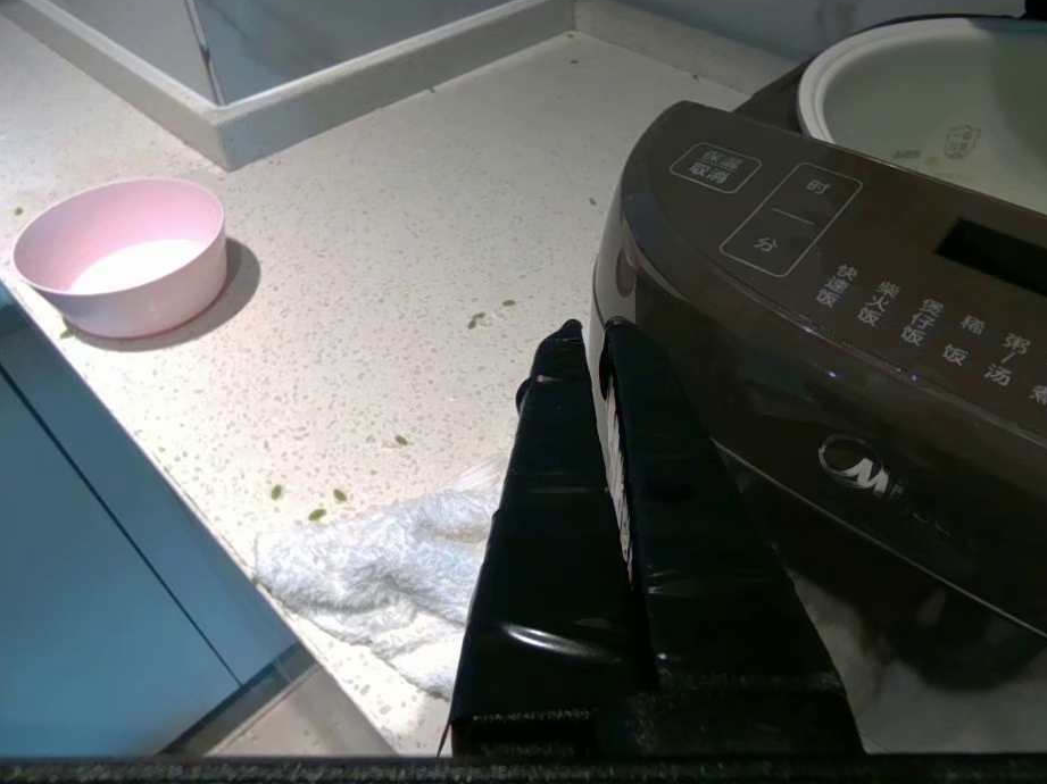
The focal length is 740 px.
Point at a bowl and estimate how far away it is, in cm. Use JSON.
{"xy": [122, 248], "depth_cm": 48.6}
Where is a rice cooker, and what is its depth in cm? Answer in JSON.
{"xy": [936, 259], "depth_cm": 17.4}
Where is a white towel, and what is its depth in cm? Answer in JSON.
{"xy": [370, 572], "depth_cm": 30.1}
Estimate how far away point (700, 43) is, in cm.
69.7
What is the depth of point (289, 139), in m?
0.594
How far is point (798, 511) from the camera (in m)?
0.185
